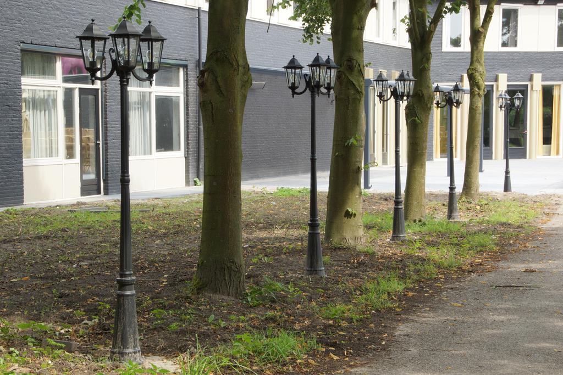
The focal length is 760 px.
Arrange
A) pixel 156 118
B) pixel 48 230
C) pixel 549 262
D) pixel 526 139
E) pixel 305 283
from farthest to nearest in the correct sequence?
pixel 526 139
pixel 156 118
pixel 48 230
pixel 549 262
pixel 305 283

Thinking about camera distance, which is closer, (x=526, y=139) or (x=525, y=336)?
(x=525, y=336)

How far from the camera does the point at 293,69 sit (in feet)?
29.4

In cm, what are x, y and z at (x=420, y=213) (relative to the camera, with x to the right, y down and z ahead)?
(247, 47, 1347)

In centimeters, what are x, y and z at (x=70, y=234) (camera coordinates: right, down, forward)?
(-336, 74, 1202)

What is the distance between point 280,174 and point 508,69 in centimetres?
1537

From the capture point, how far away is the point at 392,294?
8266 millimetres

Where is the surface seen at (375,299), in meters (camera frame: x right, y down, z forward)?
(0.98, 1.17, 7.88)

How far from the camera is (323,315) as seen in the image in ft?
23.7

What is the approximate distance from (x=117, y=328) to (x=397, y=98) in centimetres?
709

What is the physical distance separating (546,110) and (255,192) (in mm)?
21017

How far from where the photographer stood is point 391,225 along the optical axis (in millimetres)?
13344

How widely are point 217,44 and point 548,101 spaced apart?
31.4 meters

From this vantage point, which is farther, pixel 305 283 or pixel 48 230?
pixel 48 230

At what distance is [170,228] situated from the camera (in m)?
13.0

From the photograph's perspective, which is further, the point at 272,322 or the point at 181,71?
the point at 181,71

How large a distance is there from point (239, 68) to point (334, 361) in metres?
3.02

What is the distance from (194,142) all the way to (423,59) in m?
9.81

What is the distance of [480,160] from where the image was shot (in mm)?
28141

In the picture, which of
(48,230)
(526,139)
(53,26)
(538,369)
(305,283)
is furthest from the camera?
(526,139)

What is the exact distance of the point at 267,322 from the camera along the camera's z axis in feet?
22.4

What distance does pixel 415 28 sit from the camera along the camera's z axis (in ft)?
43.0

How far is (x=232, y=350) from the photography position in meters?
5.88
